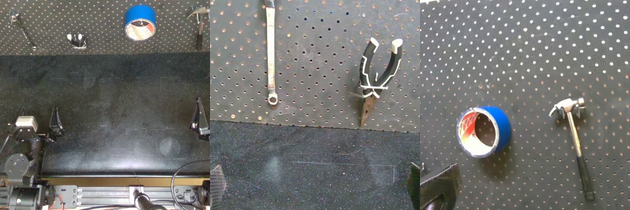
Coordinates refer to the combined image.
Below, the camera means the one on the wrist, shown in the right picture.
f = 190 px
Q: Tell me whether the jaws would still fall short of the blue tape roll near column 483, row 131 once pushed 10 centimeters along their axis.
A: yes
Q: Looking down from my wrist, is the hammer near column 574, row 143 off to my left?
A: no
Q: In the approach direction, what's the distance between the fingertips and the hammer near column 574, row 143 (cm)? Roughly is fine.
A: 21 centimeters
Q: Which way should I jog the tool to line it up with the blue tape roll near column 483, row 131, left or right?
A: left
